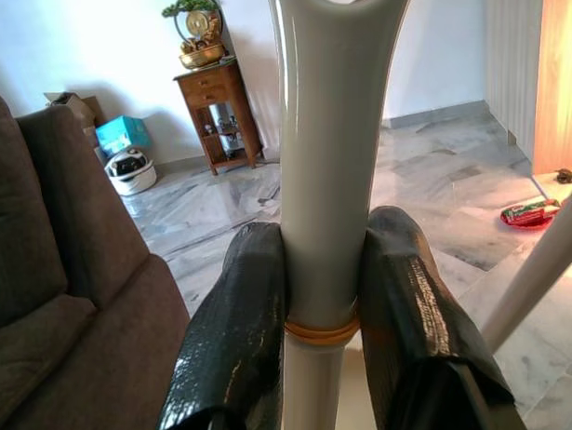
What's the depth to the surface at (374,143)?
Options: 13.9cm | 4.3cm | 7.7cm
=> 7.7cm
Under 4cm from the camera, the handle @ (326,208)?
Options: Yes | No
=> No
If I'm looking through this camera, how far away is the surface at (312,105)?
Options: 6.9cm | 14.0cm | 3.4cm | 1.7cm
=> 6.9cm
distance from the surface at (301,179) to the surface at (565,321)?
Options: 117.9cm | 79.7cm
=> 117.9cm
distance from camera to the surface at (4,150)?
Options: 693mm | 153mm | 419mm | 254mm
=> 693mm
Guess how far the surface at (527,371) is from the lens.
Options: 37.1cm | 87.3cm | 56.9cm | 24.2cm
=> 87.3cm
